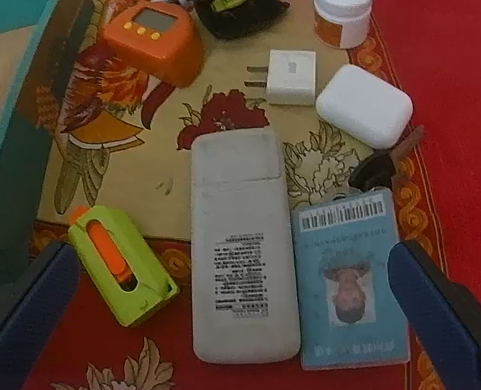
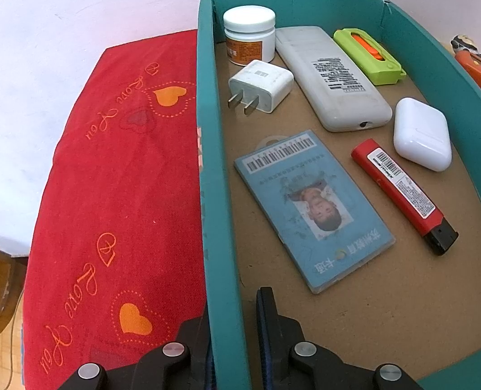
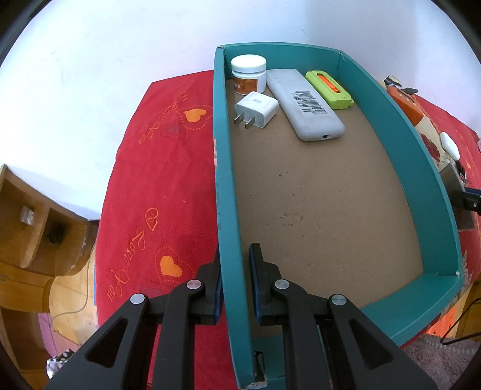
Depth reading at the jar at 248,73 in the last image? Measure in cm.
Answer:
Around 18 cm
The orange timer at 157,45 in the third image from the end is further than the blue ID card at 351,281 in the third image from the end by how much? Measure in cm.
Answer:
Around 4 cm
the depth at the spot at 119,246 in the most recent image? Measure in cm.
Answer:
Around 14 cm
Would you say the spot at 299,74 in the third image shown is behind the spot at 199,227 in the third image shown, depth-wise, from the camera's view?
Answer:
Yes
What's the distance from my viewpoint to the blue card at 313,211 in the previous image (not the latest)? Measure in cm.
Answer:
Around 14 cm
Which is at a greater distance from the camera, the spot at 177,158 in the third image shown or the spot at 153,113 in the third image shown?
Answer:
The spot at 153,113 in the third image shown
